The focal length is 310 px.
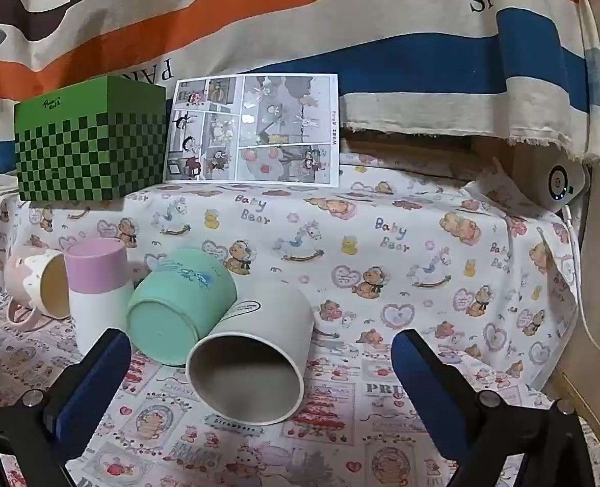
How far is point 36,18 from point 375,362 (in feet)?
2.26

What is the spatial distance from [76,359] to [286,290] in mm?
221

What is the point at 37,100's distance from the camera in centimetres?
24.0

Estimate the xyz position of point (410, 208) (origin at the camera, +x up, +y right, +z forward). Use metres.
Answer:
(0.033, 0.105, 0.285)

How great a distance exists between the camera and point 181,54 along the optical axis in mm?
373

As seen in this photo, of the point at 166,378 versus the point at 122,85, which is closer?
the point at 166,378

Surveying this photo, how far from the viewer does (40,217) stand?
30.3 cm

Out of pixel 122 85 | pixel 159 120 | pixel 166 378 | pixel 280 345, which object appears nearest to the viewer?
pixel 280 345

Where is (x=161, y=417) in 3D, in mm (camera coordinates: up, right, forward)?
(-134, -101, 195)

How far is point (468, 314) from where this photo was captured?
0.986 ft

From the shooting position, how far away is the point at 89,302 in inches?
9.08

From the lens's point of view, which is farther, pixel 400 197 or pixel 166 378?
pixel 400 197

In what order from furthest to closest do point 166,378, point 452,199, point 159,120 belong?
point 159,120
point 452,199
point 166,378

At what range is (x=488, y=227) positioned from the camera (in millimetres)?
273

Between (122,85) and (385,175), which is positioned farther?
(385,175)

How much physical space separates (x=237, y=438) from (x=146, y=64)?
47.1 centimetres

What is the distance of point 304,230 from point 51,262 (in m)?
0.28

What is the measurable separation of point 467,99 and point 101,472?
1.459 ft

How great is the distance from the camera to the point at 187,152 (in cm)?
37.8

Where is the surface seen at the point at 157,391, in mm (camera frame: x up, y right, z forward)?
(-126, -116, 222)

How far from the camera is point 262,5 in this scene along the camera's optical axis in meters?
0.33

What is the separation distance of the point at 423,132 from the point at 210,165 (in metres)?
0.26

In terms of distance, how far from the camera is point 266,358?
283 millimetres
